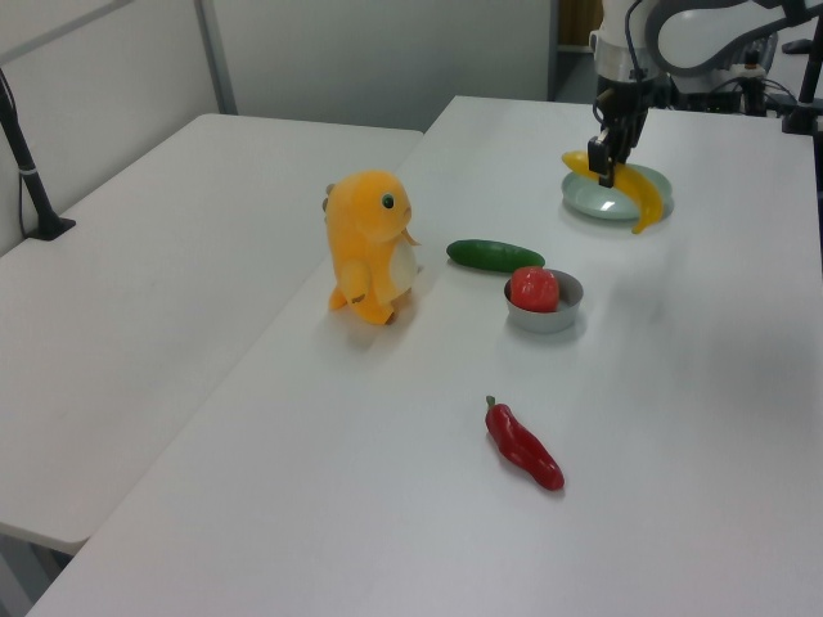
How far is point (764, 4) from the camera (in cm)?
85.1
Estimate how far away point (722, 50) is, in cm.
89.3
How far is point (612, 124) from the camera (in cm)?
110.0
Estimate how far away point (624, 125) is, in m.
1.12
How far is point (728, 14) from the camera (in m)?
0.87
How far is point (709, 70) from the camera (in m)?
0.92
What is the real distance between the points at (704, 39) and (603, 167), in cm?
27.5
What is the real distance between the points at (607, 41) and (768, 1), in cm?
22.3
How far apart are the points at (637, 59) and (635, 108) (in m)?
0.08
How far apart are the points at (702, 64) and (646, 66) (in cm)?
13.3
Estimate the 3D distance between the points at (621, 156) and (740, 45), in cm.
30.8
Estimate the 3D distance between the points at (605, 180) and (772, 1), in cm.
36.9
